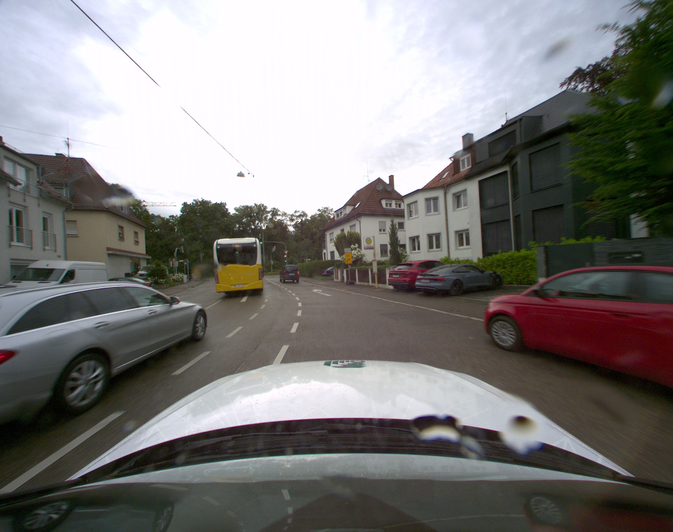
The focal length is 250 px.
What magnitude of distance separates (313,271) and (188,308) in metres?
26.7

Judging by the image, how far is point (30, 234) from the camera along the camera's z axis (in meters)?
15.2

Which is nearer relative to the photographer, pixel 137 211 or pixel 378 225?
pixel 378 225

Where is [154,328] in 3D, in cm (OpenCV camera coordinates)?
(-307, 103, 414)

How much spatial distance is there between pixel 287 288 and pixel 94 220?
808 inches

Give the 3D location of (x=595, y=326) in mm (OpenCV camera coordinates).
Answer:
(3339, 801, 3306)

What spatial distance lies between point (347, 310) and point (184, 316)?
5.08 m

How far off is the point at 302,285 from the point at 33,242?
17.0 metres

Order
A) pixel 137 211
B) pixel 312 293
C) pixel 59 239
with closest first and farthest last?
pixel 312 293, pixel 59 239, pixel 137 211

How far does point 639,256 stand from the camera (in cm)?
584

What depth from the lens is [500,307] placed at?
4563 millimetres

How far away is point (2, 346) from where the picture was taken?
224cm

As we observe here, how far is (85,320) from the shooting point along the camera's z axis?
3.04 meters

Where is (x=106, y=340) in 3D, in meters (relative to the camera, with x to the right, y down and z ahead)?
(-2.99, 0.96, 3.21)

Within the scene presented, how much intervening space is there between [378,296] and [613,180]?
29.5 feet

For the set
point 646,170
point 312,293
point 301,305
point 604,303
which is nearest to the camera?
point 604,303

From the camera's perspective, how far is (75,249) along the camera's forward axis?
75.1 ft

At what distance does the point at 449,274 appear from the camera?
36.4 ft

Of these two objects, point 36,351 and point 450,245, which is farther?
point 450,245

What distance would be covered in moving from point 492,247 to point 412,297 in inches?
386

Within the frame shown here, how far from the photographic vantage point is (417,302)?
33.5 feet

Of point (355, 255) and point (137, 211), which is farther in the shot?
point (137, 211)

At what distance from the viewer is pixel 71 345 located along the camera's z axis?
2.74m
